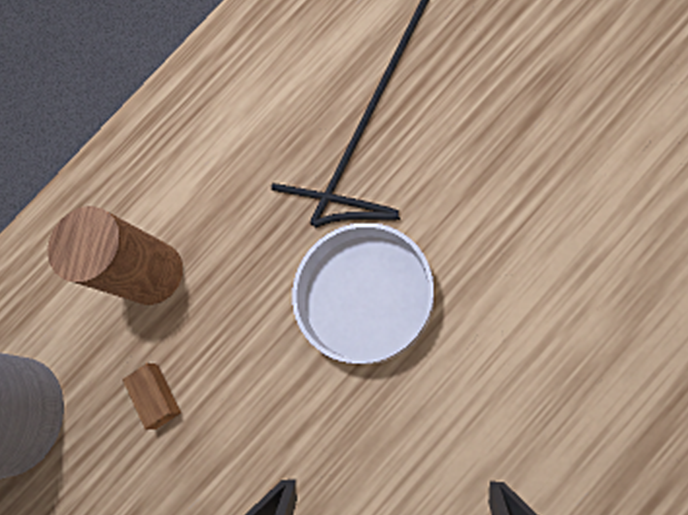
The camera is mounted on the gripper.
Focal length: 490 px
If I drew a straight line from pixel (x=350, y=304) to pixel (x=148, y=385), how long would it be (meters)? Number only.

0.14

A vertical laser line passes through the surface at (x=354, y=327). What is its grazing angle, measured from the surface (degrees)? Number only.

90

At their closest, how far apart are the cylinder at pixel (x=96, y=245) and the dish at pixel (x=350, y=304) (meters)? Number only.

0.09

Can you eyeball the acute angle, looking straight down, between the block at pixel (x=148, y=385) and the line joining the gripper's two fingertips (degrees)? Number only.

57

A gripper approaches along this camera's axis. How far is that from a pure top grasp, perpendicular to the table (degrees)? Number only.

23

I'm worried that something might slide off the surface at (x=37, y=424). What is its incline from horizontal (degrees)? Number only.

87

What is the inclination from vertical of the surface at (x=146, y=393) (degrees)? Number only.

89

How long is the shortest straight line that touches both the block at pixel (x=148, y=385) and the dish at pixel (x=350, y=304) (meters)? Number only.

0.10

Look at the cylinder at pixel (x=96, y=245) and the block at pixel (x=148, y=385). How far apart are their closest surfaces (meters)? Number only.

0.04

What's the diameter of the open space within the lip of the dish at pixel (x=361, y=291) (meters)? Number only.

0.08

